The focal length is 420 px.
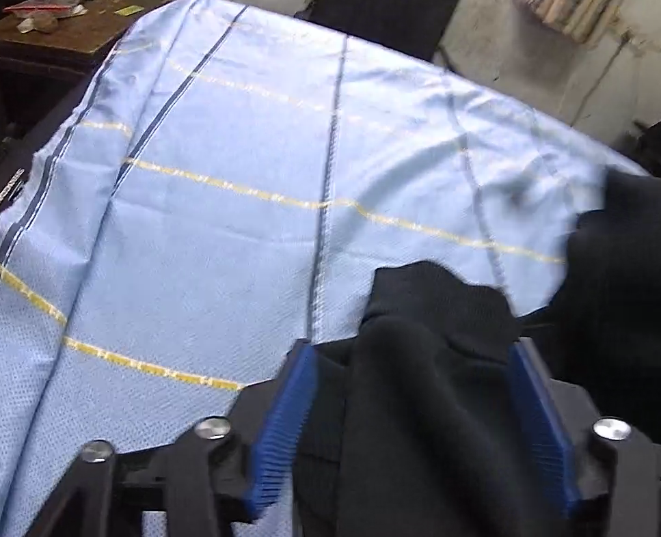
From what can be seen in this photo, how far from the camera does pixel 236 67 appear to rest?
427 millimetres

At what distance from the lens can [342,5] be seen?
1.085 metres

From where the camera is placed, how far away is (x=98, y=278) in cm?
23.2

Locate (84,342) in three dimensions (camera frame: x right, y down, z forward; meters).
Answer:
(-0.140, 0.043, 0.205)

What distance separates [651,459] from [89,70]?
3.790 ft

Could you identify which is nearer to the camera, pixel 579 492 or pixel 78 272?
pixel 579 492

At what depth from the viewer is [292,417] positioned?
0.333 feet

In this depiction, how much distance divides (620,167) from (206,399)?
30.22 inches

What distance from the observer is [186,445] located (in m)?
0.078

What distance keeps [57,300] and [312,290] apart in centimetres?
16.1

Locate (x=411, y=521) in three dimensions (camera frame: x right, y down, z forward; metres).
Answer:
(0.029, 0.110, 0.156)

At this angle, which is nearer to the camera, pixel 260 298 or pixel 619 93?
pixel 260 298

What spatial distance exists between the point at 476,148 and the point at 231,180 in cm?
31.2

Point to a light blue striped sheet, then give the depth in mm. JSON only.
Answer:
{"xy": [221, 213], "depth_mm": 296}

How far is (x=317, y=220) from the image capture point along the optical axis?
31.9 centimetres

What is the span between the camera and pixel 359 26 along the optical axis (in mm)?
1123

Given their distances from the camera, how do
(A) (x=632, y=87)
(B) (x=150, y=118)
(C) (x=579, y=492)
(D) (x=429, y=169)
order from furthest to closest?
(A) (x=632, y=87) → (D) (x=429, y=169) → (B) (x=150, y=118) → (C) (x=579, y=492)

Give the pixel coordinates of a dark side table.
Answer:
(57,43)

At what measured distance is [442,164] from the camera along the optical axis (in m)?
0.429
